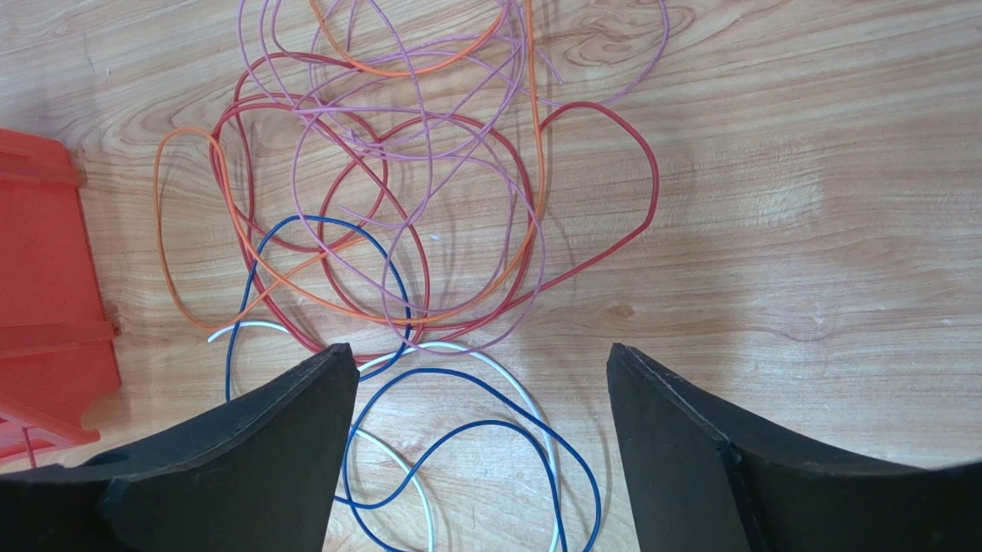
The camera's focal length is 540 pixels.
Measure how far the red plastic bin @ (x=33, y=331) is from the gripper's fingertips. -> 23.9 centimetres
